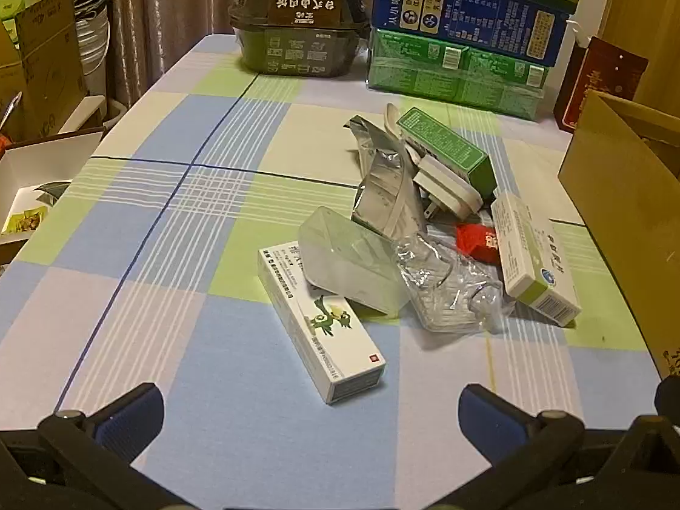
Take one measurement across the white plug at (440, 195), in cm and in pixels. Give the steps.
Physical size: about 6.0 cm
Opposite edges: (415, 176), (467, 216)
Size in the image = sqrt((467 - 415)^2 + (216 - 176)^2) = 66 px
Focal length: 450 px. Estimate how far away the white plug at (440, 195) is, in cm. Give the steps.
Distance from the camera = focal length * physical size / size in the image = 450 * 6.0 / 66 = 40.9 cm
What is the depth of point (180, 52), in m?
1.526
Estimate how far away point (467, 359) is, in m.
0.313
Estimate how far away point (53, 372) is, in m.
0.275
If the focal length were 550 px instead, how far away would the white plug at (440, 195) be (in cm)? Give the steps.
Distance from the camera = focal length * physical size / size in the image = 550 * 6.0 / 66 = 50.0 cm
